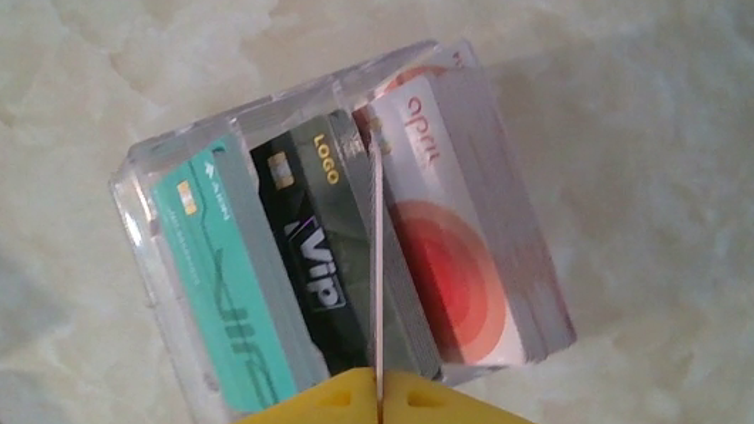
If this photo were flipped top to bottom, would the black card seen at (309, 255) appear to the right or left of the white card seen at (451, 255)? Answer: Left
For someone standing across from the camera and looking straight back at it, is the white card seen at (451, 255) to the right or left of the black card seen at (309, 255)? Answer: Left
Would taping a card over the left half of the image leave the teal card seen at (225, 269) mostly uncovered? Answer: No
